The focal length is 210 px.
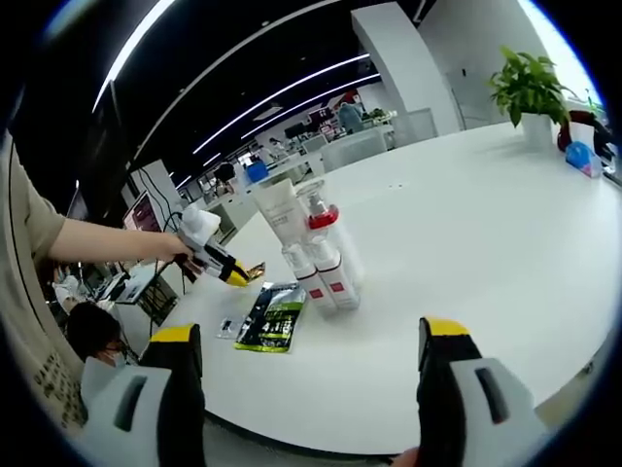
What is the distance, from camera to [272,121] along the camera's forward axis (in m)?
5.047

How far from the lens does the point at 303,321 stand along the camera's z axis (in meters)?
0.288

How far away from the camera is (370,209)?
50.6cm

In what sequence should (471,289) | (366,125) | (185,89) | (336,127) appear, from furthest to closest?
1. (336,127)
2. (366,125)
3. (185,89)
4. (471,289)

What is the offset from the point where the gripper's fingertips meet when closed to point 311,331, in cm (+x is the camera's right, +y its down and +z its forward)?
(-0.8, 8.2, 13.7)

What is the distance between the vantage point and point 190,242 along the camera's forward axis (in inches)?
13.82

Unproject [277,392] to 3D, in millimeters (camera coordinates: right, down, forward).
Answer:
(-39, 196, 193)

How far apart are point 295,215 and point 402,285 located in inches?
6.97

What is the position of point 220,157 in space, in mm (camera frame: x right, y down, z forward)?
(-2502, -2145, 5097)

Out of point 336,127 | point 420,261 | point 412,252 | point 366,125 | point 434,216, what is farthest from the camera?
point 336,127

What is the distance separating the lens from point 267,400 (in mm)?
186

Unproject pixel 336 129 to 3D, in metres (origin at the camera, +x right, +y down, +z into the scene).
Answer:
(0.651, -2.432, 4.352)

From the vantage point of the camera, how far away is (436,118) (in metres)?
1.933

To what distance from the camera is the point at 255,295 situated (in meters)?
0.406

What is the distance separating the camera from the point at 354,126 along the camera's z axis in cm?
341.1

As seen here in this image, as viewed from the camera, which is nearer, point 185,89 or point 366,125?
point 185,89

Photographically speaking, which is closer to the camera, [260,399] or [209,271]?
[260,399]

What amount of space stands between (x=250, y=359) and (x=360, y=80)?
20.142 feet

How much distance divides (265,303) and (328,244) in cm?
20.1

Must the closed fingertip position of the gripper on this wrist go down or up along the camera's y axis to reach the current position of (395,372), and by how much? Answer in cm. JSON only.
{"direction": "down", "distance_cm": 8.8}

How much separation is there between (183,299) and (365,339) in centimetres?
59.6

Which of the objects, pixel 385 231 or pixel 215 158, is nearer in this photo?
pixel 385 231

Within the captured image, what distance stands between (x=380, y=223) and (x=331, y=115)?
15.995ft

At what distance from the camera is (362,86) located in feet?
14.554

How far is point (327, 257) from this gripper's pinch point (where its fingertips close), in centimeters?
10.8

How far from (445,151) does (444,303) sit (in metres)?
0.715

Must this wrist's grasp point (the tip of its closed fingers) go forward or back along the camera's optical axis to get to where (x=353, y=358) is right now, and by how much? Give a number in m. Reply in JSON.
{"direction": "forward", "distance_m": 0.073}
